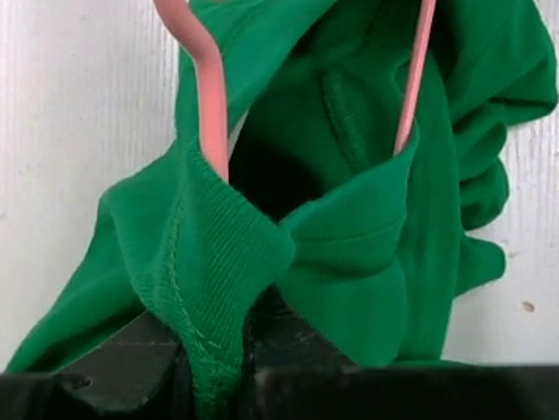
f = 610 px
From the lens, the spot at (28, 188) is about 290 millimetres away.
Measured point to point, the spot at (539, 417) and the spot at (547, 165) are 282 millimetres apart.
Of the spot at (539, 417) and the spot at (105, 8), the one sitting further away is the spot at (105, 8).
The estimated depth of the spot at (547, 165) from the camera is 290 millimetres.
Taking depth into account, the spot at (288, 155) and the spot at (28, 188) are 150 millimetres apart.
